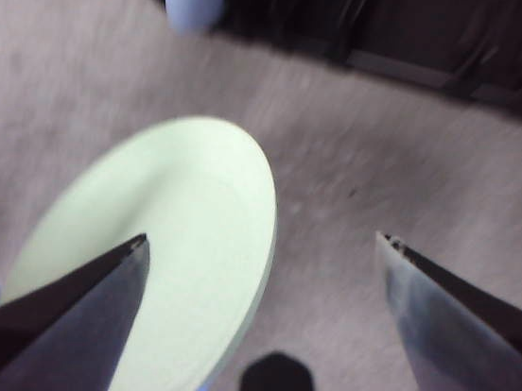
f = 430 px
Horizontally in the photo, is the path from the black rack near <466, 36> to the green plate near <189, 182> to the right or to the left?
a. left
b. right
Answer:
a.
The direction from the green plate near <189, 182> to the black rack near <466, 36> in the image: down or up?
a. down
b. up
Answer:
b.
Would the fingertips overshoot the green plate near <189, 182> if the gripper advanced 9.2 cm?
a. No
b. Yes
Answer:
a.
